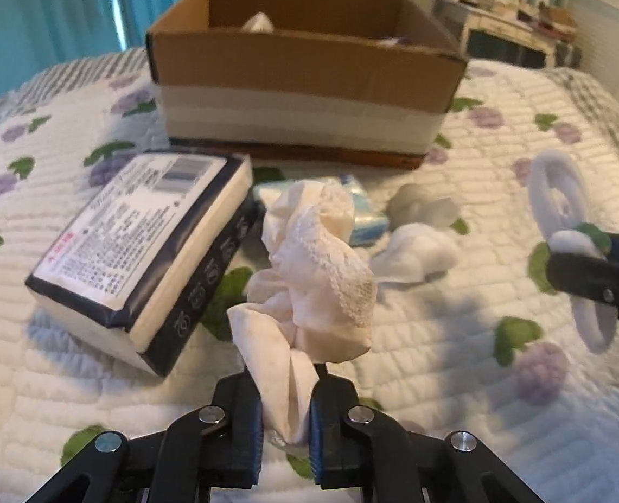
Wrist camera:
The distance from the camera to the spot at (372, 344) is 0.159 meters.
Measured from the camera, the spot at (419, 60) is 0.180 meters away.
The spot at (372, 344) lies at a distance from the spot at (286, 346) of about 0.083 meters.
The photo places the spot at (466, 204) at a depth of 0.245 meters.
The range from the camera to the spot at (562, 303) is 0.186 meters.
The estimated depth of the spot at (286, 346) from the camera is 0.088 meters.
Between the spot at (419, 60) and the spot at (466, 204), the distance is 0.118 meters.
